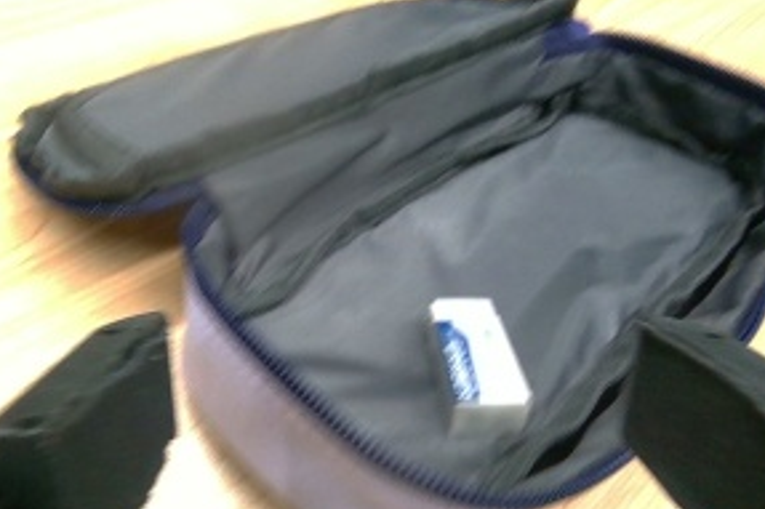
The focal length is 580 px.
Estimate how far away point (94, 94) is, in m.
0.206
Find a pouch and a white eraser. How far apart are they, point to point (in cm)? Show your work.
Pouch: at (425, 147), depth ≈ 21.4 cm
White eraser: at (483, 379), depth ≈ 14.3 cm
Difference in the image plane ≈ 7.8 cm
Depth difference = 21.4 − 14.3 = 7.1 cm
Total distance = √(difference in the image plane² + depth difference²) = √(7.8² + 7.1²) = 10.5 cm
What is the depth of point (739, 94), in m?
0.210
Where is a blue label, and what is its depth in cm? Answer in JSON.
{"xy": [451, 342], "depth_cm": 15.5}
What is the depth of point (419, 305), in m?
0.182
